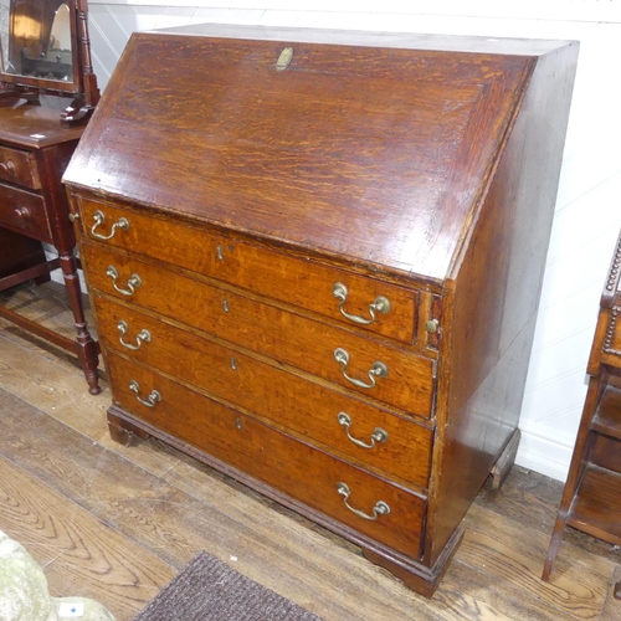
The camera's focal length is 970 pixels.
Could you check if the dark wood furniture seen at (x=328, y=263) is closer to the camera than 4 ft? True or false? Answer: False
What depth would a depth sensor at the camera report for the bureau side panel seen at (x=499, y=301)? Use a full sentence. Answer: Seen from the camera, the bureau side panel seen at (x=499, y=301) lies at a depth of 6.3 ft.
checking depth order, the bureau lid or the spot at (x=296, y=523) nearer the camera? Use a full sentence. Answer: Of the bureau lid and the spot at (x=296, y=523), the lower depth value goes to the bureau lid.
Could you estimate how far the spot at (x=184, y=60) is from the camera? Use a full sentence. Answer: The distance between the camera and the spot at (x=184, y=60) comes out to 6.7 ft.
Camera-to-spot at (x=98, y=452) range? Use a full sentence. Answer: The distance from the camera to the spot at (x=98, y=452) is 8.2 ft.
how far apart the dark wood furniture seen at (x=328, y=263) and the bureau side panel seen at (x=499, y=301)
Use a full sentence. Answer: The real-world distance between the dark wood furniture seen at (x=328, y=263) and the bureau side panel seen at (x=499, y=301) is approximately 1.2 ft.
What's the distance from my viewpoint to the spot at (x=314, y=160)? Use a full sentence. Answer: The camera sees the spot at (x=314, y=160) at a depth of 6.0 ft.
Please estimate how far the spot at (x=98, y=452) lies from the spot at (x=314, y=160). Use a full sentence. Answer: Taking depth into account, the spot at (x=98, y=452) and the spot at (x=314, y=160) are 3.6 ft apart.
